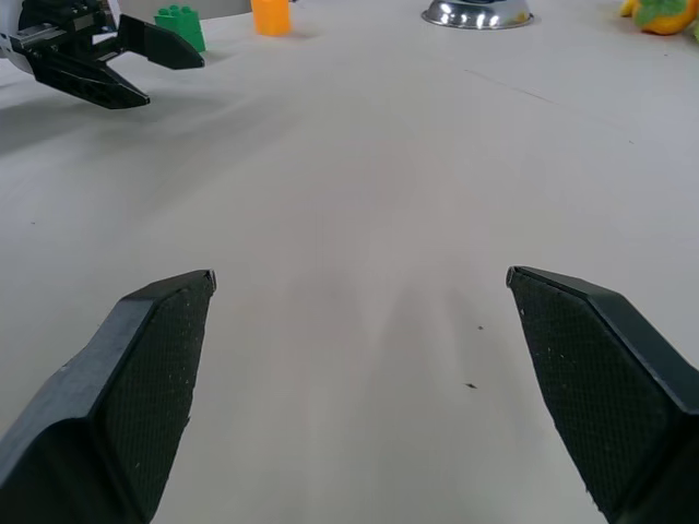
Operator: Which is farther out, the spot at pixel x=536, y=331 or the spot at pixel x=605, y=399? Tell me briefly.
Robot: That's the spot at pixel x=536, y=331.
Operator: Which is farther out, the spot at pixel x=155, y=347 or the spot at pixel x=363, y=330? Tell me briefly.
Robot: That's the spot at pixel x=363, y=330.
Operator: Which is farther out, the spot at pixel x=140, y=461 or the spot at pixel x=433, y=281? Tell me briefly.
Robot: That's the spot at pixel x=433, y=281.
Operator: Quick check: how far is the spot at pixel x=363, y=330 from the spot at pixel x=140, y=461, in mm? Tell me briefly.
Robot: Approximately 110 mm.
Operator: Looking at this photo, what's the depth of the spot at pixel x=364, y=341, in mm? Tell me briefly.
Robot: About 163 mm.
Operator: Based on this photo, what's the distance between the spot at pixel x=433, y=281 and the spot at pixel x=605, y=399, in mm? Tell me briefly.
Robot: About 118 mm.
